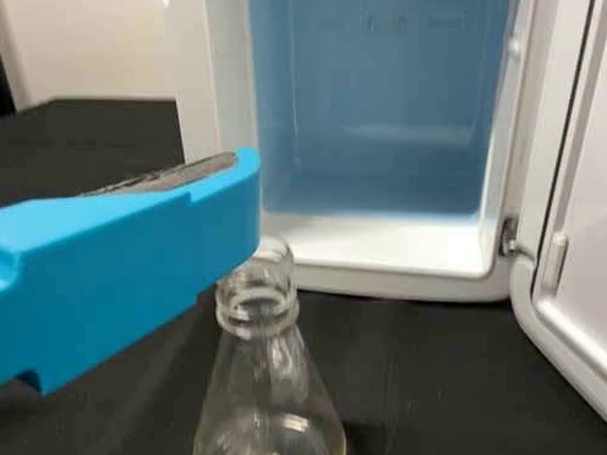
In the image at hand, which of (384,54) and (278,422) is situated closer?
(278,422)

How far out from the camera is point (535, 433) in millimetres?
315

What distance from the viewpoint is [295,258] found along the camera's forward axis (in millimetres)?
467

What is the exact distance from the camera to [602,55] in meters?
0.304

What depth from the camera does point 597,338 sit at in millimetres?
331

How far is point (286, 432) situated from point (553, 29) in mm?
286

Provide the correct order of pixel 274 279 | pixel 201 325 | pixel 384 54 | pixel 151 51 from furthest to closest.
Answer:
pixel 151 51, pixel 384 54, pixel 201 325, pixel 274 279

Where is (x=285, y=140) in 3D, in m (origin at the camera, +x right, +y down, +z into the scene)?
(-0.019, -0.092, 0.562)

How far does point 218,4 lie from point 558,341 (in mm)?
339

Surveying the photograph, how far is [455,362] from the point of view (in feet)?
1.245

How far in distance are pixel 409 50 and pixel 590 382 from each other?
33.5cm

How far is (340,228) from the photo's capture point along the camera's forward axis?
20.17 inches

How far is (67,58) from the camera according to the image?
3.177 feet

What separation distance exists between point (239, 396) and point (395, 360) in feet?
0.562

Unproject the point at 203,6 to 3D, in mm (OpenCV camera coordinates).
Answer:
(-69, -153, 380)

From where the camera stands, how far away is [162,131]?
86.7 cm

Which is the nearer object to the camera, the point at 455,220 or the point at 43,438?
the point at 43,438

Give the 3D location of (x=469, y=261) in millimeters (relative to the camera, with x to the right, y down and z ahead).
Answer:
(138, 28, 441)

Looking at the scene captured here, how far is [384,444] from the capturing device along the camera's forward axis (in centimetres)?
31.0

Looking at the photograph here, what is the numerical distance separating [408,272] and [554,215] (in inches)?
5.08

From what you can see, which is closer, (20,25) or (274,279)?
(274,279)

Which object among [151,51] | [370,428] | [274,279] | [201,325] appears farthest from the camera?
[151,51]

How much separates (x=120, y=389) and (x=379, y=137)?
1.167 ft
